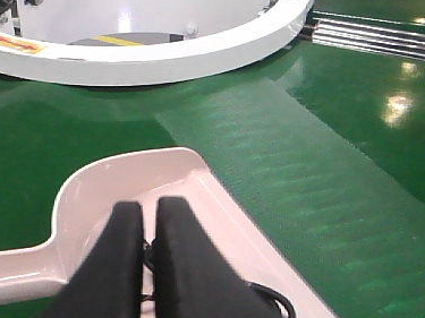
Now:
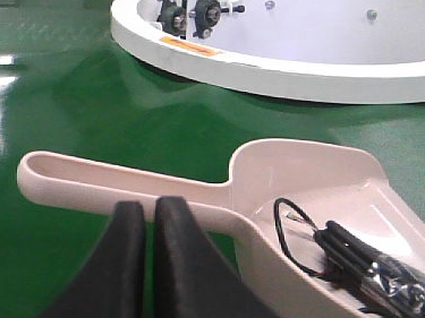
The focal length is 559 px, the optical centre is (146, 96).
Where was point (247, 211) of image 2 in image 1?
[82, 236]
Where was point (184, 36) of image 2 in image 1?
[14, 11]
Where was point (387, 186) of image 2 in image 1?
[208, 174]
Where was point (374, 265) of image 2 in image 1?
hidden
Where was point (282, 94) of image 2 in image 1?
[112, 82]
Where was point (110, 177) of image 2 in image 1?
out of view
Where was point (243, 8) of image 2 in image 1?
out of view
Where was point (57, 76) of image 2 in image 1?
out of view
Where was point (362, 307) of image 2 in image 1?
out of view
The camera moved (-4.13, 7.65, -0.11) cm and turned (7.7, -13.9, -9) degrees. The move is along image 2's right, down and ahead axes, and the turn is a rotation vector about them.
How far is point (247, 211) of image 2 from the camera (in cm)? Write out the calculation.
Same point in image 1: (82, 236)
Lens distortion: small
With the camera's turn undone = (82, 236) rotated by (-7.7, 13.9, 9) degrees = (190, 317)
Parallax in y = 317 - 211 = 106 px
Pixels from centre = 317 - 96 = 221 px
Depth = (focal length × move down - pixels from centre × move ahead) / parallax = (559 × 7.65 - 221 × (-0.11)) / 106 = (4276.35 - (-24.31)) / 106 = 4300.66 / 106 = 40.6 cm
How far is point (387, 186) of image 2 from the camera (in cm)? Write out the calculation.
Same point in image 1: (208, 174)
Lens distortion: small
With the camera's turn undone = (208, 174) rotated by (-7.7, 13.9, 9) degrees = (335, 280)
Parallax in y = 280 - 186 = 94 px
Pixels from centre = 280 - 96 = 184 px
Depth = (focal length × move down - pixels from centre × move ahead) / parallax = (559 × 7.65 - 184 × (-0.11)) / 94 = (4276.35 - (-20.24)) / 94 = 4296.59 / 94 = 45.7 cm
